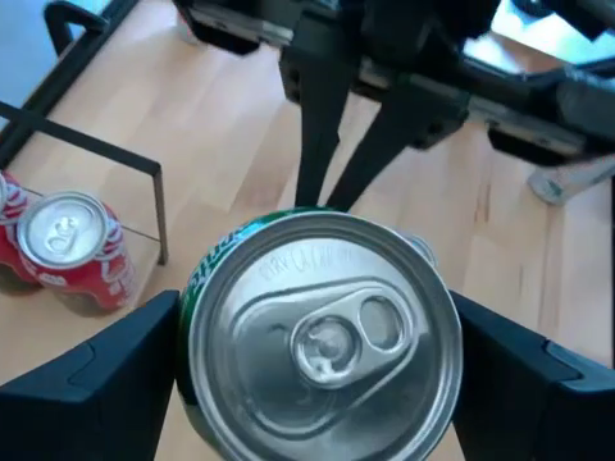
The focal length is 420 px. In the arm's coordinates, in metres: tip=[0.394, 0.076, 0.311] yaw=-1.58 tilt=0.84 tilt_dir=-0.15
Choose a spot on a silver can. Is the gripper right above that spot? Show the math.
Silver can: pixel (327, 333)
Spot straight below the gripper: (290, 307)
Error right in the picture ~ 0.001 m
Error up in the picture ~ -0.014 m
Picture right, in the arm's axes = (cos(yaw), sin(yaw)) = (cos(-1.58), sin(-1.58)) = (-0.009, -1.000)
Picture up, in the arm's axes = (-sin(yaw), cos(yaw)) = (1.000, -0.009)
Move = error right * picture right + error up * picture up = 0.001 * (-0.009, -1.000) + (-0.014) * (1.000, -0.009) = (-0.014, -0.001) m
Goal = tip + move = (0.394, 0.076) + (-0.014, -0.001) = (0.380, 0.075) m
Distance to move = sqrt((-0.014)**2 + (-0.001)**2) = 0.014 m
Lined up (within 0.02 m)? 0.014 < 0.02, so yes
